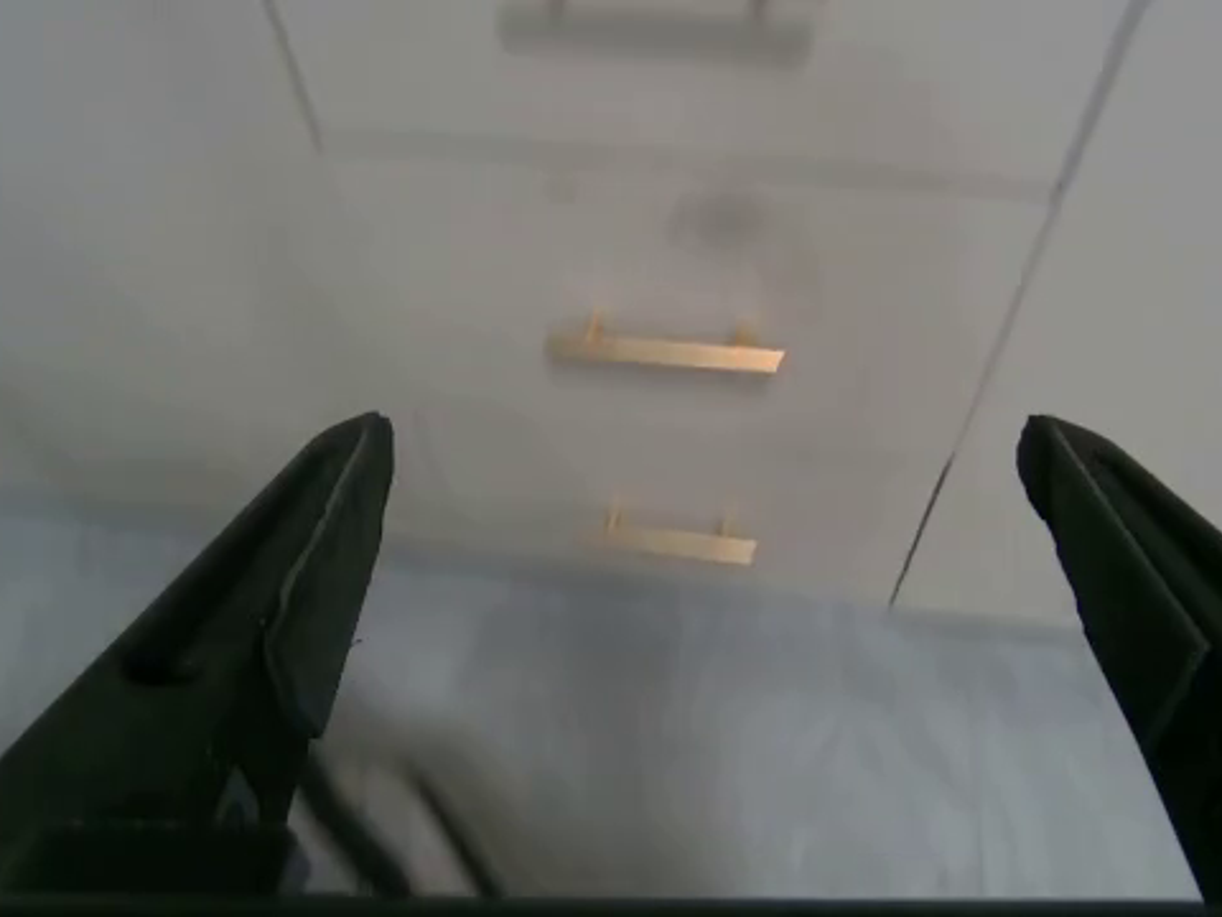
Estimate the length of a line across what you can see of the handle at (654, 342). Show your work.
Actual size ≈ 15.8 cm
Opposite edges: (559, 335), (782, 352)
Size in pixels = sqrt((782 - 559)^2 + (352 - 335)^2) = 224 px
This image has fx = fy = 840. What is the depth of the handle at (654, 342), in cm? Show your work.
Depth = focal length * actual size / size in pixels = 840 * 15.8 / 224 = 59.2 cm
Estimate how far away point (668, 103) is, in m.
0.445
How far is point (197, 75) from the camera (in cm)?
46.1
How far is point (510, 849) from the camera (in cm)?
74.8
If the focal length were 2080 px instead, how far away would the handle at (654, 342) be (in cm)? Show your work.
Depth = focal length * actual size / size in pixels = 2080 * 15.8 / 224 = 146.7 cm
